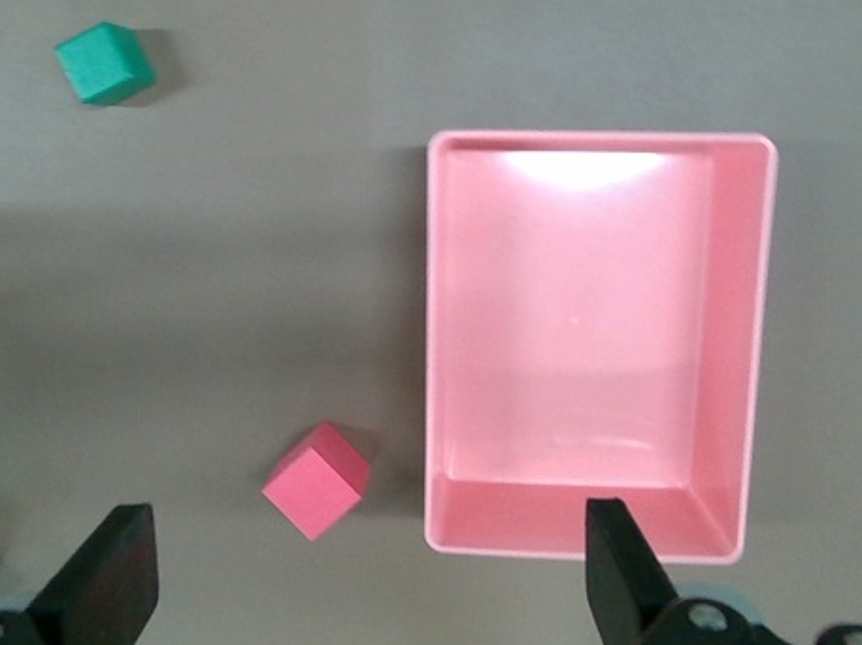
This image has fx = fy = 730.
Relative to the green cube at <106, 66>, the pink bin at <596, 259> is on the right in the image.
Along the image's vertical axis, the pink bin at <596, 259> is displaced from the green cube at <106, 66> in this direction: down.
